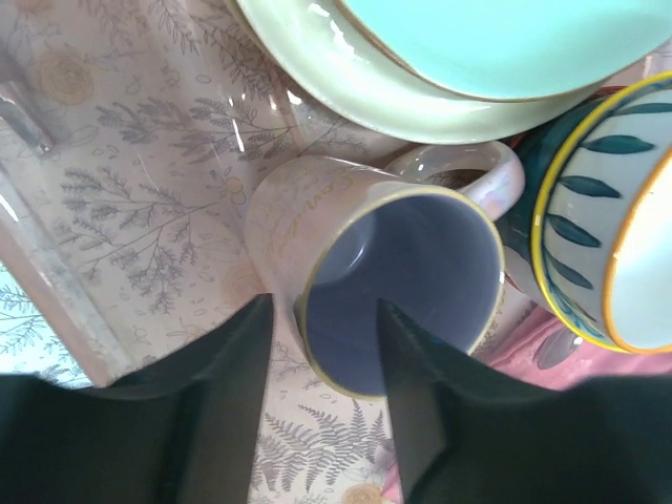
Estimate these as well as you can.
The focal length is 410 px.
### Looking at this frame, how far are the fingertips from the cream plate at pixel (x=309, y=37) in inches? Number only.
4.3

### Is the mint-green plate at pixel (x=490, y=49) rightward of where the gripper currently is? True or false?
True

### Is the blue-patterned bowl at pixel (x=601, y=244) less than 5 in from the gripper's fingertips? True or false?
True

### How far away does the mint-green plate at pixel (x=490, y=49) sit from the point where this was shot in inches? Number only.
6.3

